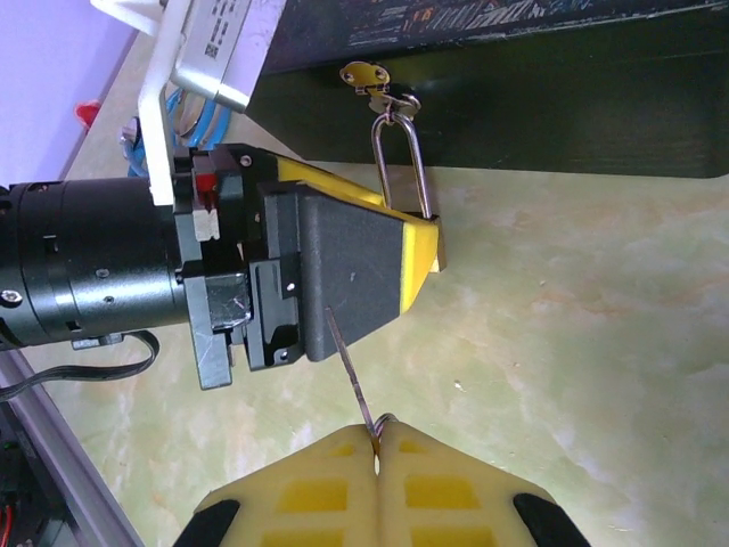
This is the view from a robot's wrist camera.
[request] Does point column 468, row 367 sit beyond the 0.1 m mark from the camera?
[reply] yes
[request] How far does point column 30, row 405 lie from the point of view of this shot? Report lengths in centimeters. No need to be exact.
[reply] 41 cm
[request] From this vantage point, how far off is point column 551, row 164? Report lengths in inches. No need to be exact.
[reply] 8 in
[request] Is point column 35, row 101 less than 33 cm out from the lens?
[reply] no
